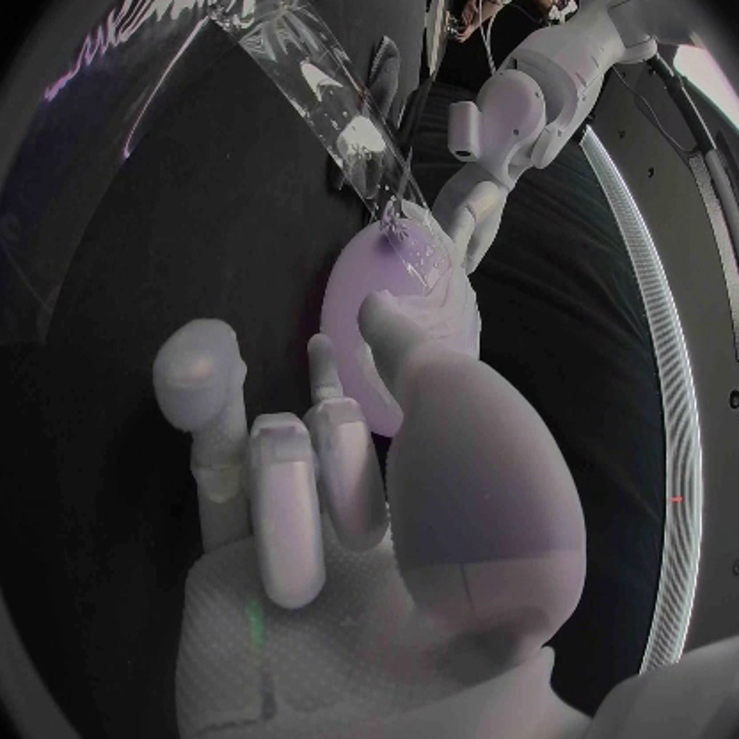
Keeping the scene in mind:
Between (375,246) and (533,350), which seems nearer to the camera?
(375,246)

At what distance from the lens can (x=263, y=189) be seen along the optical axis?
4.42 inches

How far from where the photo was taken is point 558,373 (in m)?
0.765

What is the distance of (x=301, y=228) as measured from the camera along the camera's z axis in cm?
15.6

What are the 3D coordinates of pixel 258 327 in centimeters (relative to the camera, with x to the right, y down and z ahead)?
(-6.6, -2.1, 13.5)

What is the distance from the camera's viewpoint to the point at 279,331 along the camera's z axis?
0.158 m

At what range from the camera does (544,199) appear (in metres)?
1.034

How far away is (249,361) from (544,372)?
97.8 centimetres

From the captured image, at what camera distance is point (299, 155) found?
13.3cm

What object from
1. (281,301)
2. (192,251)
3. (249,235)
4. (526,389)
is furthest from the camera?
(526,389)

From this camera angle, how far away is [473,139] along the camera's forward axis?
0.198 meters

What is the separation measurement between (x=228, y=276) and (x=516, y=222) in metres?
1.285

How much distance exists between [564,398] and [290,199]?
1022mm

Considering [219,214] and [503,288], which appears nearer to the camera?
[219,214]

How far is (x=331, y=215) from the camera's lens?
194 mm

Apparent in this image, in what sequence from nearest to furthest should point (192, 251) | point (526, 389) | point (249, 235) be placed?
1. point (192, 251)
2. point (249, 235)
3. point (526, 389)

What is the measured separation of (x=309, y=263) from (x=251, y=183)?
0.078 metres

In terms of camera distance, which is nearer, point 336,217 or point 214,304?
point 214,304

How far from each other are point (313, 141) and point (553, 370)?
993 millimetres

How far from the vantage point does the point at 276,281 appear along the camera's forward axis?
143mm

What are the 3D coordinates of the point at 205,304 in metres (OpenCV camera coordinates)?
(-0.074, -0.024, 0.093)

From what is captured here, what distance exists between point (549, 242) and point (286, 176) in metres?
1.316

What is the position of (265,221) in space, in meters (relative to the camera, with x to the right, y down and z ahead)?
(-0.059, -0.068, 0.121)
